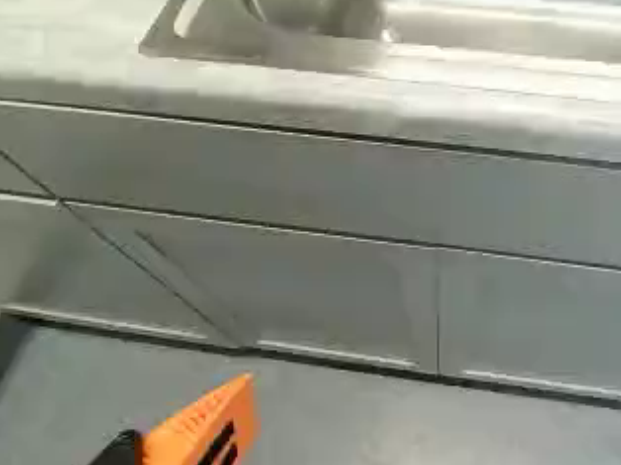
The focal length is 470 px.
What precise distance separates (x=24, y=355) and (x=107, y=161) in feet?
3.340

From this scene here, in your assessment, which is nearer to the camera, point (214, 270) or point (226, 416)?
point (226, 416)

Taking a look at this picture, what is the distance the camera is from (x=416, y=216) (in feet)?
1.542

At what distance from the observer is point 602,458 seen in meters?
0.882

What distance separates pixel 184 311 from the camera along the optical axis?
98.0cm

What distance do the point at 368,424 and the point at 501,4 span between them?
2.869 ft

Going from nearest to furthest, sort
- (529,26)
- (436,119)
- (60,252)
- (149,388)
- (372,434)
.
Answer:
1. (436,119)
2. (529,26)
3. (60,252)
4. (372,434)
5. (149,388)

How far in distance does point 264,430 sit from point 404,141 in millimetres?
913

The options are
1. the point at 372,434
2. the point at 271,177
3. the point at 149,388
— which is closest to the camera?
the point at 271,177

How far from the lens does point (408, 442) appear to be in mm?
1011

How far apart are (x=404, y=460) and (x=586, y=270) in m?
0.714

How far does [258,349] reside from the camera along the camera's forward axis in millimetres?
1216

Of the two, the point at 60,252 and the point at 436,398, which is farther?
the point at 436,398

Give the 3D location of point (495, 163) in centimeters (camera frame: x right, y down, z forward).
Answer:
(14.6, -5.7, 36.4)

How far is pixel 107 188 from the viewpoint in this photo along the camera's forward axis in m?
0.599

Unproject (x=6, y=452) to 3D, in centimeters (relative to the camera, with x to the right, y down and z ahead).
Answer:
(-66.9, 50.3, 122.9)

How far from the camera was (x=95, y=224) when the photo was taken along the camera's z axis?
2.305 ft

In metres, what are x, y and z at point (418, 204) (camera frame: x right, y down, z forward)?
(0.102, -0.027, 0.450)

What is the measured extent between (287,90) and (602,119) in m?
0.236

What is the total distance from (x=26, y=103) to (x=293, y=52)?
243 millimetres

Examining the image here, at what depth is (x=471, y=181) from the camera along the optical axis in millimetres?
394

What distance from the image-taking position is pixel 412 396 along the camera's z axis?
1060mm

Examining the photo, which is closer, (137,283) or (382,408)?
(137,283)
